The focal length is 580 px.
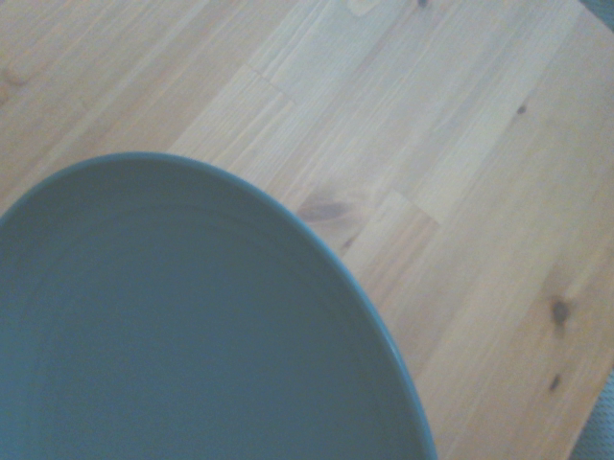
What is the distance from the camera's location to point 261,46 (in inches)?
16.24

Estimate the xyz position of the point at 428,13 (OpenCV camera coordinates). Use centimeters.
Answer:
(9.7, -17.4, 45.5)

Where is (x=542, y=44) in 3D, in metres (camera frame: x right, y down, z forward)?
(0.196, -0.158, 0.481)

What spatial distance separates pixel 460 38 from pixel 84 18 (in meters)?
0.277

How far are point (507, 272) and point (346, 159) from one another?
0.488ft

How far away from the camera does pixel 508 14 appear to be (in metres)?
0.477

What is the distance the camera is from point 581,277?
45.5 cm

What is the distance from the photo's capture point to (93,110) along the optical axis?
372 mm

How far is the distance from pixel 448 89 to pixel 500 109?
46 mm

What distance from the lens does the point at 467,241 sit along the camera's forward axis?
1.413ft

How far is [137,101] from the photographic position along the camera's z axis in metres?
0.381

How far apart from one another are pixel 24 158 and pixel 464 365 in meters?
0.320

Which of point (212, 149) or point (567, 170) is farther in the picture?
point (567, 170)

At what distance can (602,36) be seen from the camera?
0.500 meters

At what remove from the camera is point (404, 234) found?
16.42 inches

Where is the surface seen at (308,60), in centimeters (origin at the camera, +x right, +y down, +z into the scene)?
(0.3, -12.7, 42.0)

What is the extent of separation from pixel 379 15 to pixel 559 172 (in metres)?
0.188

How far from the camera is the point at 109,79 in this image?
37.9 cm

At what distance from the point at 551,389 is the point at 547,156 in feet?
0.590
